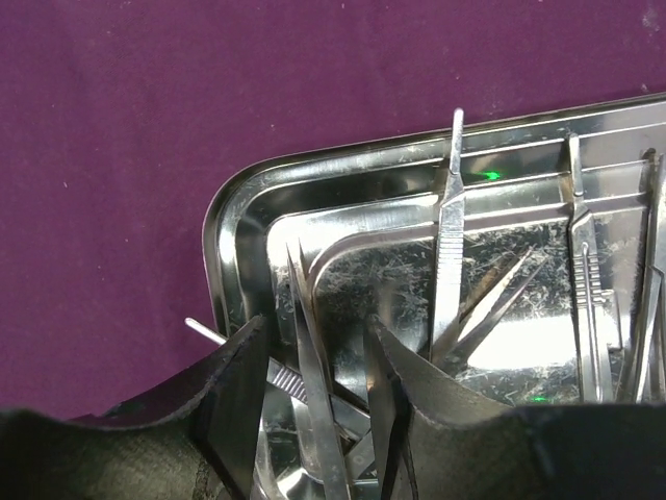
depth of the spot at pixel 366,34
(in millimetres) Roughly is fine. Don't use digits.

one hundred sixty millimetres

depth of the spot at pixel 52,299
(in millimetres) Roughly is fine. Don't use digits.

one hundred eighty-five millimetres

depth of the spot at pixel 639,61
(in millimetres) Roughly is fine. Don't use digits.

one hundred fifty millimetres

